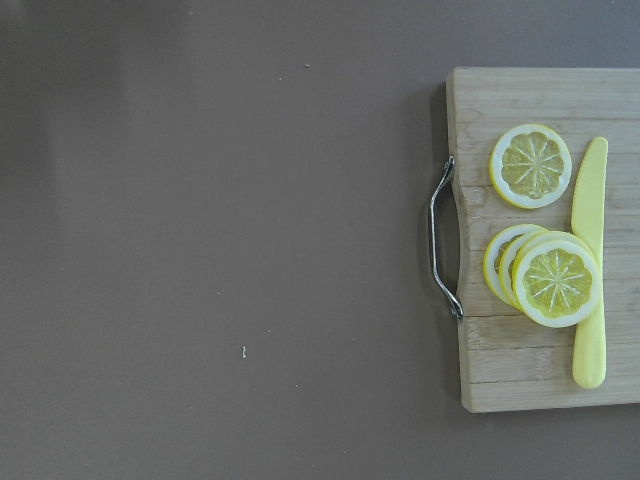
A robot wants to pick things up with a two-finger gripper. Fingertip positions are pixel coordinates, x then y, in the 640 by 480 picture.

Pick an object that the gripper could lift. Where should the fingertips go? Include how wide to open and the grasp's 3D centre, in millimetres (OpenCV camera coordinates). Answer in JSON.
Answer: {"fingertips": [[543, 210], [544, 340]], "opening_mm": 89, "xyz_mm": [152, 22, 316]}

